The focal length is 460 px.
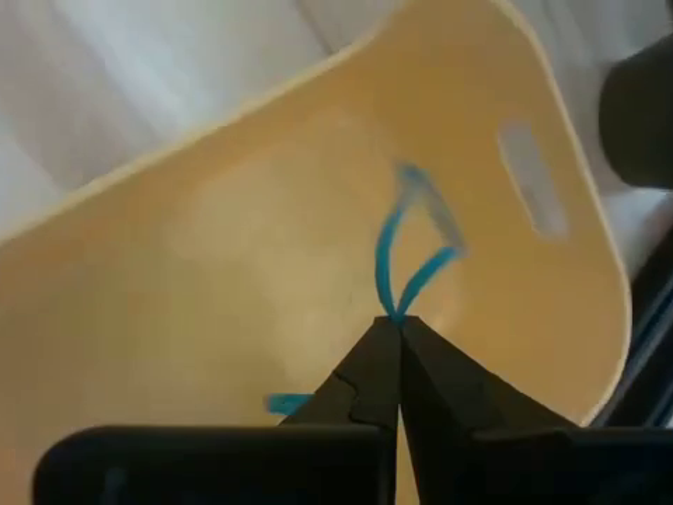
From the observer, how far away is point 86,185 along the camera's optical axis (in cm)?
15.5

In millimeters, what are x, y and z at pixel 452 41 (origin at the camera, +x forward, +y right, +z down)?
(135, 35, -63)

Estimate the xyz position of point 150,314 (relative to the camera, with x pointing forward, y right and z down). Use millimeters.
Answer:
(163, -66, 22)

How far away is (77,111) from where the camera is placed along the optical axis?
0.155 m

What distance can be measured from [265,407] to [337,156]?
0.106 m

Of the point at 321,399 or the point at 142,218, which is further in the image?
the point at 142,218

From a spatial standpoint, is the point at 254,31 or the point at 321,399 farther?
the point at 254,31

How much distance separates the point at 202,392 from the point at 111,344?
3.7 cm

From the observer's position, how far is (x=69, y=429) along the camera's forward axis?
0.154m

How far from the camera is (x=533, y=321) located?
18.0 cm

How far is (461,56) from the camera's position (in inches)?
5.48

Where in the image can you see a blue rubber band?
(403, 263)

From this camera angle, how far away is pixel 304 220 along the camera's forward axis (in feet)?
0.609

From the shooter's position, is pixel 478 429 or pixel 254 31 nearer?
pixel 478 429

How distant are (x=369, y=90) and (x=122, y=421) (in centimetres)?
14.9

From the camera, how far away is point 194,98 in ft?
0.557

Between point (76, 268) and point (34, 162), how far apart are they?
0.037m

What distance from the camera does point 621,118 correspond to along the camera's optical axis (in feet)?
0.825
